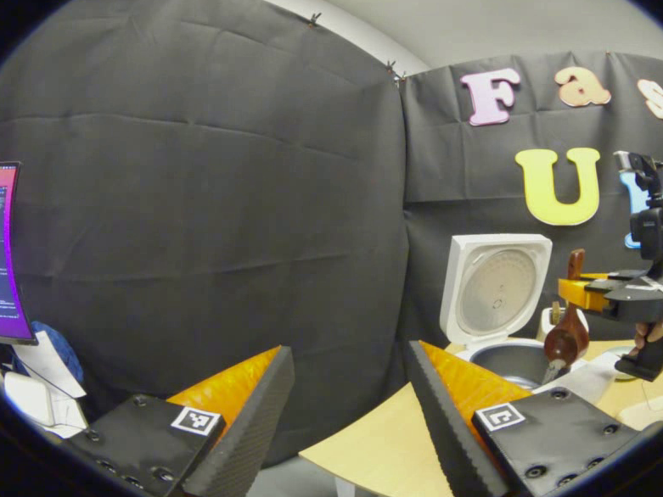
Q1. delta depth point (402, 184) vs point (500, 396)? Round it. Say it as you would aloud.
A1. One hundred seventeen centimetres.

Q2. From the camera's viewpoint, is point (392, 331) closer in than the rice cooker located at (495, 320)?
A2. No.

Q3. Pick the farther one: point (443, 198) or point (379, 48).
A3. Point (379, 48).

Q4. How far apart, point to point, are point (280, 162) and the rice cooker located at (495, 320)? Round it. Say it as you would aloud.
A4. Eighty centimetres.

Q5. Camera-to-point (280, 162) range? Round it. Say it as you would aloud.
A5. Eighty-two centimetres.

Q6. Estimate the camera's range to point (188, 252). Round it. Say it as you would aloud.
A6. Sixty-four centimetres.

